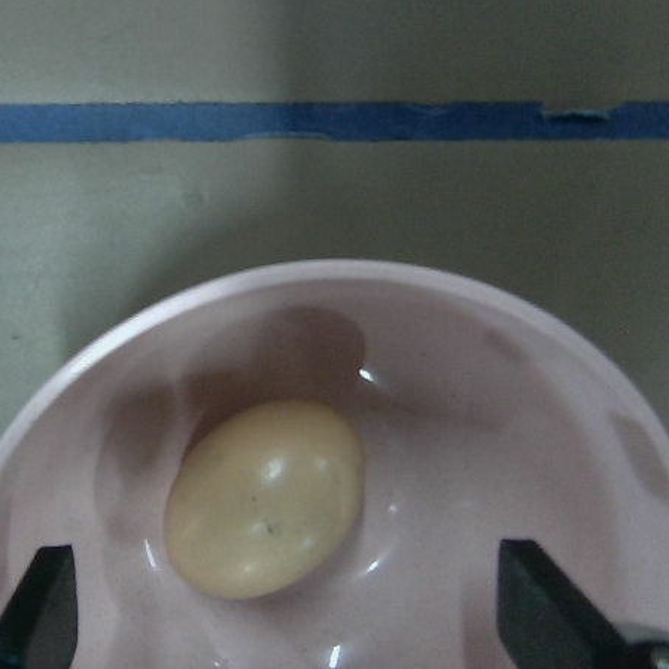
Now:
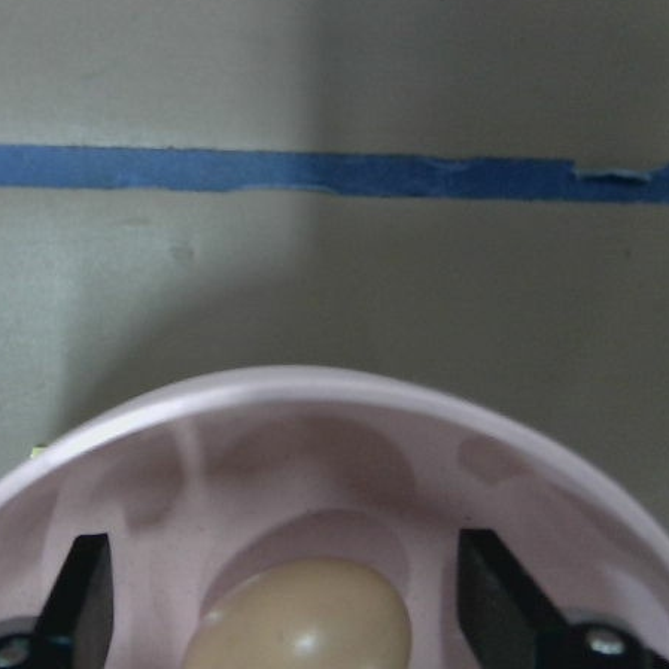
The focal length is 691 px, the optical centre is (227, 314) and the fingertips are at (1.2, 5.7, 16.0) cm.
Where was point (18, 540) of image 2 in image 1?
[51, 461]
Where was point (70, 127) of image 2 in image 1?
[89, 86]
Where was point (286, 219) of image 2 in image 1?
[286, 164]
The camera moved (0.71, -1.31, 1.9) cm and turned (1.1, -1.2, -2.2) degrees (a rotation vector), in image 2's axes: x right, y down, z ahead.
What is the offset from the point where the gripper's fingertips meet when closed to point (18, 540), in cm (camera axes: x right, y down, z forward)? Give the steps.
Same point in image 1: (51, 461)
Lens distortion: small
With the camera's turn undone = (51, 461) rotated by (-1.1, 1.2, 2.2) degrees = (60, 468)
Parallax in y = 468 − 540 = -72 px
Pixels from centre = 468 − 314 = 154 px
Depth = (focal length × move down − pixels from centre × move ahead) ÷ parallax = (691 × (-1.31) − 154 × 1.9) ÷ (-72) = (-905.21 − 292.6) ÷ (-72) = -1197.81 ÷ (-72) = 16.6 cm
Right of the camera = (x − centre x) × depth ÷ focal length = (18 − 227) × 16.6 ÷ 691 = -5.0 cm
Down from the camera = (y − centre y) × depth ÷ focal length = (540 − 314) × 16.6 ÷ 691 = 5.4 cm
Offset = (right, down, depth) − fingertips = (-5.0, 5.4, 16.6) − (1.2, 5.7, 16.0) = (-6.2, -0.3, 0.6) cm
Is that point where the fingertips would close? no
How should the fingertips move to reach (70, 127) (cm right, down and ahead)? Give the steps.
Same point in image 1: (89, 86)
Lens distortion: small
With the camera's turn undone = (89, 86) rotated by (-1.1, 1.2, 2.2) degrees = (113, 97)
Parallax in x = 113 − 70 = 43 px
Pixels from centre = 113 − 227 = -114 px
Depth = (focal length × move right − pixels from centre × move ahead) ÷ parallax = (691 × 0.71 − (-114) × 1.9) ÷ 43 = (490.61 − (-216.6)) ÷ 43 = 707.21 ÷ 43 = 16.4 cm
Right of the camera = (x − centre x) × depth ÷ focal length = (70 − 227) × 16.4 ÷ 691 = -3.7 cm
Down from the camera = (y − centre y) × depth ÷ focal length = (127 − 314) × 16.4 ÷ 691 = -4.4 cm
Offset = (right, down, depth) − fingertips = (-3.7, -4.4, 16.4) − (1.2, 5.7, 16.0) = (-4.9, -10.1, 0.4) cm
Is that point where the fingertips would close? no
